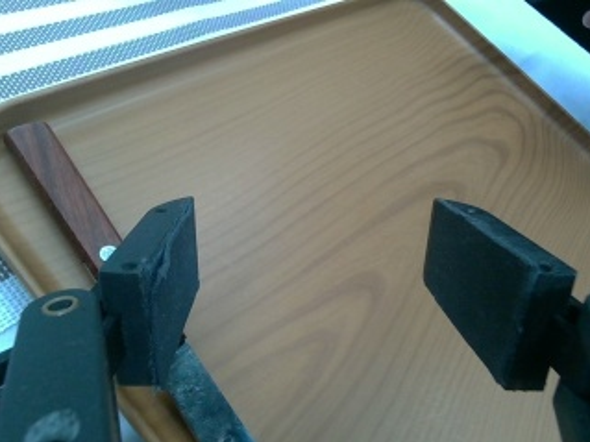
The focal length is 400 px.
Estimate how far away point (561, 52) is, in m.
0.420
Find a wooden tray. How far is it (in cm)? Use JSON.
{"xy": [348, 113], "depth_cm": 23.5}
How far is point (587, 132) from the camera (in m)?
0.320
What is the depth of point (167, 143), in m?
0.177
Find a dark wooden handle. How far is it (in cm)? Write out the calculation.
Pixel: (34, 143)
Edges: (50, 205), (84, 182)
Apparent size = √((84 - 50)² + (205 - 182)²) = 41 px
True size ≈ 1.4 cm
Depth = focal length × true size / apparent size = 400 × 1.4 / 41 = 13.7 cm
